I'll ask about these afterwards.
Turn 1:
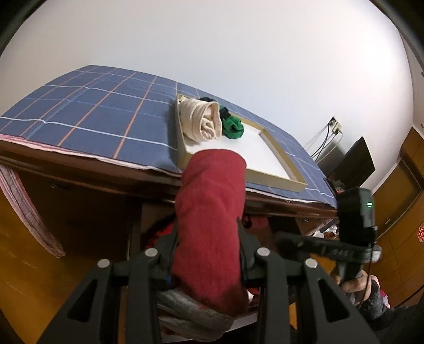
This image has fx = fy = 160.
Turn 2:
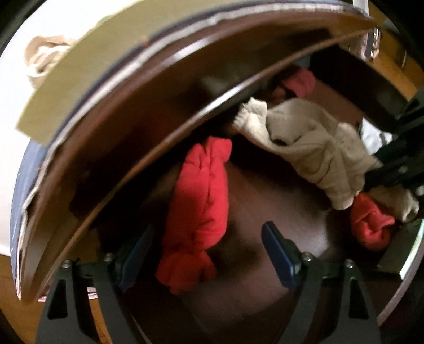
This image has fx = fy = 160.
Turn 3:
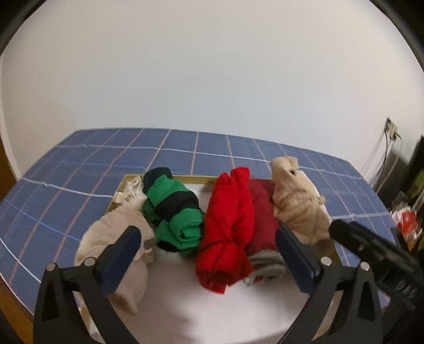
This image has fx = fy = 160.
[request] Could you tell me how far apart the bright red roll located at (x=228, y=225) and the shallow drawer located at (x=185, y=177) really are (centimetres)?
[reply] 14.1 cm
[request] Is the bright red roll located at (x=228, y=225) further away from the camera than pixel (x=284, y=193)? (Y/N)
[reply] N
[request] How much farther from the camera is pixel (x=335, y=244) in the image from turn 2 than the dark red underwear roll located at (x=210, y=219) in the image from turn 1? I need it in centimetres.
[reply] 3.2 cm
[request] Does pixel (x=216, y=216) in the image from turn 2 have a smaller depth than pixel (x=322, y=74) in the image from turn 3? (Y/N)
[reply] Y
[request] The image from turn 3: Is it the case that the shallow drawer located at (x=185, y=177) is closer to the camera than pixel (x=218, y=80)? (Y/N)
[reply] Y
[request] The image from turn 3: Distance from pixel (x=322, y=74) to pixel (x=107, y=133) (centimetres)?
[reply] 74.1 cm
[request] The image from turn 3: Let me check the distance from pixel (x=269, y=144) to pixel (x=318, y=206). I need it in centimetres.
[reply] 36.2 cm
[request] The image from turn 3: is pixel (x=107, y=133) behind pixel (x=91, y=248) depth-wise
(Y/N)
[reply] Y
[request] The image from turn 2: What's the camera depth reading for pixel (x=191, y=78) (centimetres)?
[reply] 7.5 cm
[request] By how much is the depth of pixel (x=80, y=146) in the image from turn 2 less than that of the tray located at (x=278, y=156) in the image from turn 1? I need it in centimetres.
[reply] 38.0 cm
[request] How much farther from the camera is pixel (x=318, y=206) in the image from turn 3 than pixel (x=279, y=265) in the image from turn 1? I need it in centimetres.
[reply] 9.6 cm
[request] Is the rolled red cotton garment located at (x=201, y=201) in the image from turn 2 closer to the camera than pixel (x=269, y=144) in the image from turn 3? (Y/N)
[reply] Y
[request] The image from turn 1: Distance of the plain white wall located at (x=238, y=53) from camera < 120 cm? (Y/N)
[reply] Y
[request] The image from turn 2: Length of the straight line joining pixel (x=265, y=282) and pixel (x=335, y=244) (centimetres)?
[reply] 9.0 cm
